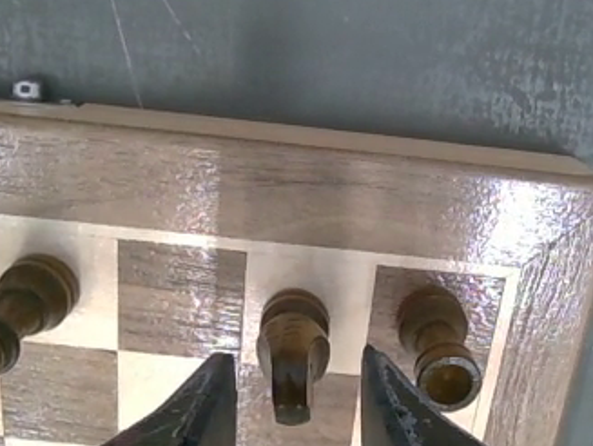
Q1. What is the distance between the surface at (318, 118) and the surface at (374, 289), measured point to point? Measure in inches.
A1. 1.8in

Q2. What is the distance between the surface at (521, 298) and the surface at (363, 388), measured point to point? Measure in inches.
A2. 2.1in

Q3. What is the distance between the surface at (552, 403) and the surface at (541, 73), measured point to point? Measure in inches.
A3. 3.3in

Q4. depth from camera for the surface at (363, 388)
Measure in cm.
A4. 13.7cm from the camera.

